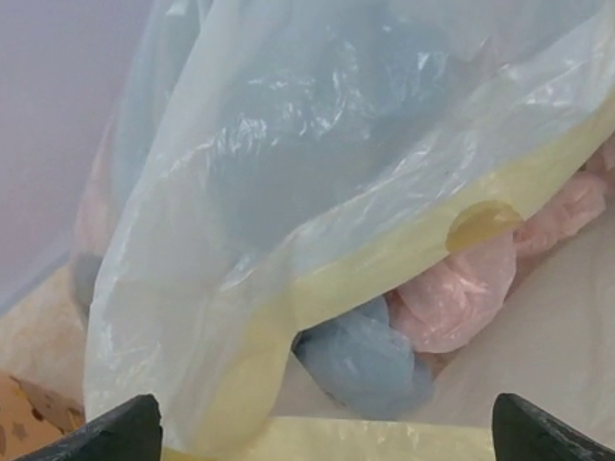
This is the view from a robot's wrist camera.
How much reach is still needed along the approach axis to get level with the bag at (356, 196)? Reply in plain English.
The fingertips would come level with the bag at (356, 196) after a forward move of 11.6 cm.
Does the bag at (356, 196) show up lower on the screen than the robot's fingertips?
No.
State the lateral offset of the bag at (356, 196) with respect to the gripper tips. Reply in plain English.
The TCP must translate sideways to align with the bag at (356, 196), by 1.0 cm right.
